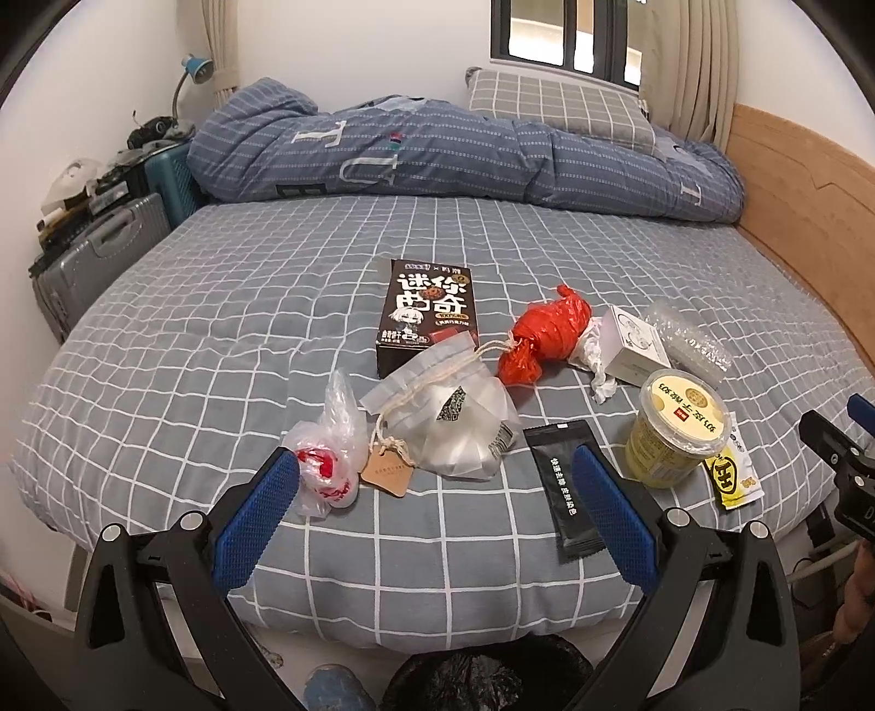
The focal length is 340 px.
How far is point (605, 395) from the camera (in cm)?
29.8
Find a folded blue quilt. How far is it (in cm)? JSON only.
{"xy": [465, 159], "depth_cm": 70.6}
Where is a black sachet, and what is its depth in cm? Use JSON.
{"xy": [564, 487], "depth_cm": 22.7}
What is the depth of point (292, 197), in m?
0.81
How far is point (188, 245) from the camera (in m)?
0.61
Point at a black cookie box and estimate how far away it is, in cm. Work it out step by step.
Location: (432, 309)
Edge pixels: (380, 319), (476, 314)
Size in pixels = √((476 - 380)² + (319 - 314)²) = 96 px
True size ≈ 9.3 cm
Depth = focal length × true size / size in pixels = 340 × 9.3 / 96 = 32.9 cm
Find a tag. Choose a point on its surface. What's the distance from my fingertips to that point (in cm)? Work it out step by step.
Where the fingertips would meet: at (433, 447), depth ≈ 13.1 cm
Tag: at (388, 471), depth ≈ 23.5 cm
Ahead = object depth - fingertip depth = 23.5 - 13.1 = 10.4 cm
Right of the fingertips ≈ -3.4 cm
Down from the fingertips ≈ 4.7 cm
Straight-line distance = √(ahead² + right² + down²) = √(10.4² + (-3.4)² + 4.7²) = 11.9 cm
